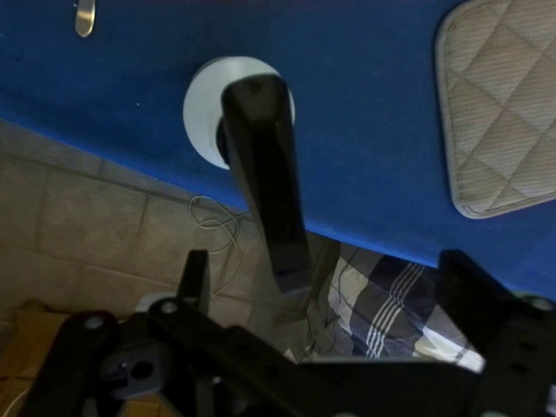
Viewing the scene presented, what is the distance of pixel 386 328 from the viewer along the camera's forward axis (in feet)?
2.880

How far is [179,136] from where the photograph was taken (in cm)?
37.0

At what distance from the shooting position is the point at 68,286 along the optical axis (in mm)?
1367

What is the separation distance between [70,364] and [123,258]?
4.458 ft

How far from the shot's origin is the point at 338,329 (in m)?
1.030

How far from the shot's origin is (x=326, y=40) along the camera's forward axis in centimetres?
36.8

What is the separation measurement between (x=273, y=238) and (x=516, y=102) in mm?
351

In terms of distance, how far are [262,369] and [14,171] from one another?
4.499ft

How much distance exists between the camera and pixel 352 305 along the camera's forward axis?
95.6 cm

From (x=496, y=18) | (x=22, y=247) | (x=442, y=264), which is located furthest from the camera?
(x=22, y=247)

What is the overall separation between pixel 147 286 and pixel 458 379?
1425mm

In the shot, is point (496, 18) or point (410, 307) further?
point (410, 307)

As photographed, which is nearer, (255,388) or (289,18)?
(255,388)

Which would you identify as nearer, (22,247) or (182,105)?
(182,105)

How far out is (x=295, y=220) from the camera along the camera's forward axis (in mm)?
155

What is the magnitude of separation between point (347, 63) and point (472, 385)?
0.337 metres

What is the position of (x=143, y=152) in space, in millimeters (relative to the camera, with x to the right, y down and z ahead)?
(-119, -50, 368)

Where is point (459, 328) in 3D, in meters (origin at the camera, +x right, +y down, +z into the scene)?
(0.061, 0.041, 0.150)

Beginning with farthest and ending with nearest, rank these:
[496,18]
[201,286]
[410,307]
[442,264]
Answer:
[410,307] > [496,18] > [442,264] > [201,286]

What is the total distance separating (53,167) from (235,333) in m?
1.308

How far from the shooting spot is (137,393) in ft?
0.370

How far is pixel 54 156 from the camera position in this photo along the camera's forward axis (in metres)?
1.206

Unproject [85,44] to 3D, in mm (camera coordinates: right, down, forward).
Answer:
(-156, -133, 334)
